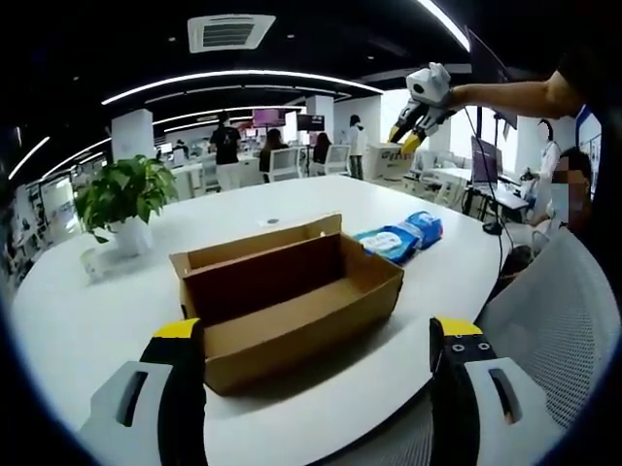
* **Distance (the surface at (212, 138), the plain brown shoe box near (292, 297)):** 288 centimetres.
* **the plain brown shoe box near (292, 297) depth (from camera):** 35 centimetres.
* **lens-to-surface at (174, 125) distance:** 463 centimetres.
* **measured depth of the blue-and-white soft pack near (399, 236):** 48 centimetres.
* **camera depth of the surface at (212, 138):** 240 centimetres.
